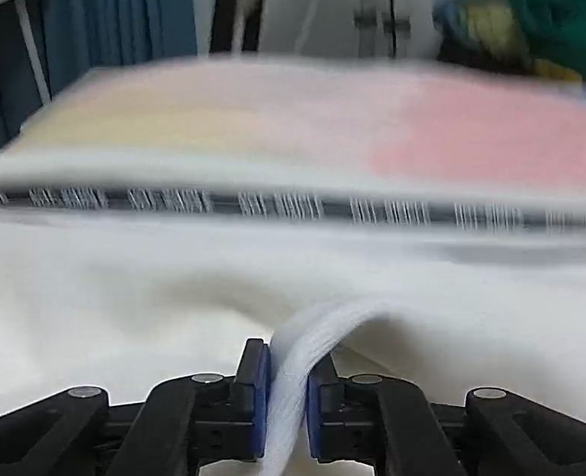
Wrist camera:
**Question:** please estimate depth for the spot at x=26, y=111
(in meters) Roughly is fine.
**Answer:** 1.84 m.

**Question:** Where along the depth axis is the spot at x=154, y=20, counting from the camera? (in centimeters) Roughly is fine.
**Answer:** 170 cm.

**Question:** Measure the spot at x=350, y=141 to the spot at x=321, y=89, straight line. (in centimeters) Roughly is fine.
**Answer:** 10 cm.

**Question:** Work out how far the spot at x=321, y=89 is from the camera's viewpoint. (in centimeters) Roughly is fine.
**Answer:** 48 cm.

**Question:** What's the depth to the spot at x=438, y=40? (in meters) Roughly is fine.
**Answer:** 1.62 m.

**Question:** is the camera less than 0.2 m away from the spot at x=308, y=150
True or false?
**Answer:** False.

